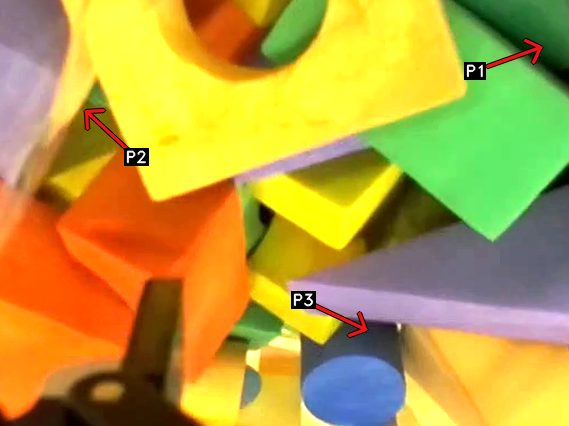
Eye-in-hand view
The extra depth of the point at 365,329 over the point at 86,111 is 0.041m.
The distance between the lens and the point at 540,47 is 0.219m.
